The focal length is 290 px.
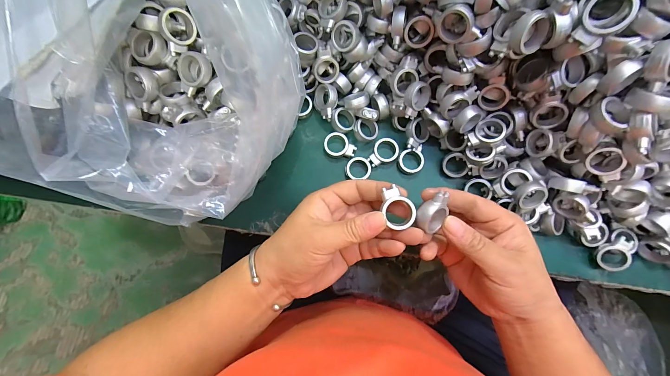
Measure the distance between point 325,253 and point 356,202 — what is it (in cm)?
5.3

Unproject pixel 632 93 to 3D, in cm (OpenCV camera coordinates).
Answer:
(21.2, -6.8, 20.4)

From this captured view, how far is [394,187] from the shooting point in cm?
21.9

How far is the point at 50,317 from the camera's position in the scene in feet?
3.462

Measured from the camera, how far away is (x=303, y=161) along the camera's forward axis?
1.027ft

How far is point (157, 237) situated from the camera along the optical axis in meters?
1.017

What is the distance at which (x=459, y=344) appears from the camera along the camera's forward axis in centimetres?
40.7

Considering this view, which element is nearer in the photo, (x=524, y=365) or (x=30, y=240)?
(x=524, y=365)

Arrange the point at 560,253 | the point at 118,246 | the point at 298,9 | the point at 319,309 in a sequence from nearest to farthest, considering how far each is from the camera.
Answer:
the point at 298,9 → the point at 560,253 → the point at 319,309 → the point at 118,246

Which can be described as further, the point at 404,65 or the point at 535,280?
the point at 404,65

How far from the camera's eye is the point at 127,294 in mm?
1035

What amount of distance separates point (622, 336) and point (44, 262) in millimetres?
1890

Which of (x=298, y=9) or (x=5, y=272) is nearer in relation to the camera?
(x=298, y=9)

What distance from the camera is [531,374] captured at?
23.5cm

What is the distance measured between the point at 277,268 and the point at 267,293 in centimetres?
2.5

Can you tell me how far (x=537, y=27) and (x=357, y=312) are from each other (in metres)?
0.311

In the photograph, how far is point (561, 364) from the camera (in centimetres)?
21.9

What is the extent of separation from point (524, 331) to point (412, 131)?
19.7cm

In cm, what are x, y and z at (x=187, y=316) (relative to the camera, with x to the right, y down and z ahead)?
(-11.5, 10.0, 22.3)

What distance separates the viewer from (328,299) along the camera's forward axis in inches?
15.28

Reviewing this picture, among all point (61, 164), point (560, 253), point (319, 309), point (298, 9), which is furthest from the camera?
point (319, 309)

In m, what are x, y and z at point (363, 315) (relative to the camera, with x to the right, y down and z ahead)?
(0.031, 0.141, 0.316)

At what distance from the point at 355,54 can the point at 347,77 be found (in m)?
0.029
